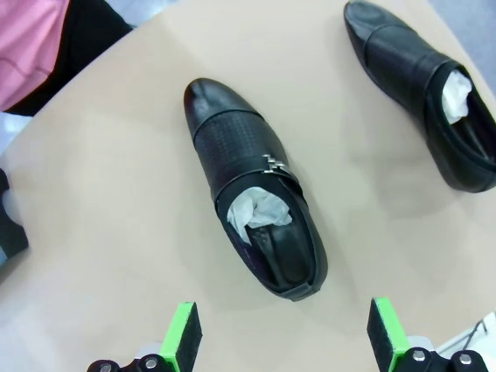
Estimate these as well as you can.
1. Find the true width of the buckled shoe @ (x=238, y=144).
In reality, the buckled shoe @ (x=238, y=144) is 7.5 cm wide.
2. Need depth of the buckled shoe @ (x=238, y=144) from the camera.
The distance from the camera to the buckled shoe @ (x=238, y=144) is 30.3 cm.
